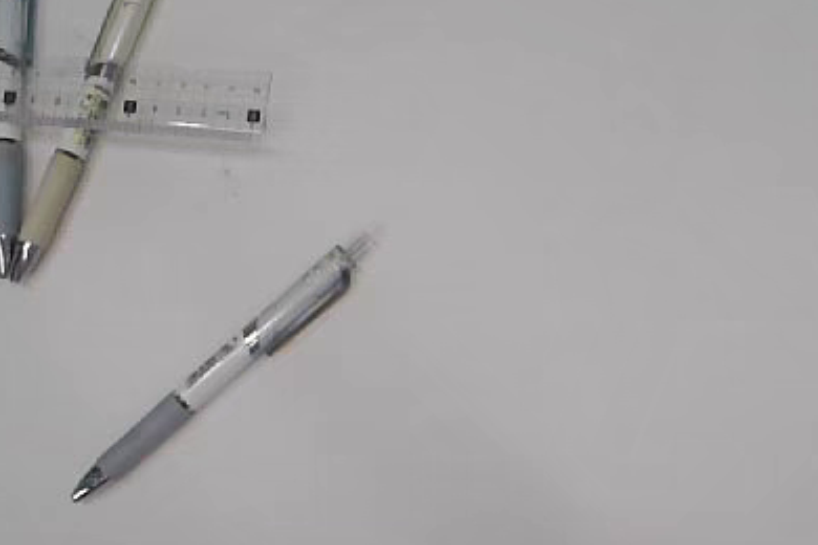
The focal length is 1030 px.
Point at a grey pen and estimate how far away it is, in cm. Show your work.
Position in the image: (328, 279)
Endpoints: (80, 500), (370, 242)
Span in the image = sqrt((370 - 80)**2 + (500 - 242)**2) = 388 px
Physical span ~ 14.8 cm
Depth = focal length * physical span / span in the image = 1030 * 14.8 / 388 = 39.3 cm
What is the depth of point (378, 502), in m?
0.385
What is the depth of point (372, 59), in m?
0.413
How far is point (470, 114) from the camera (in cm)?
40.5
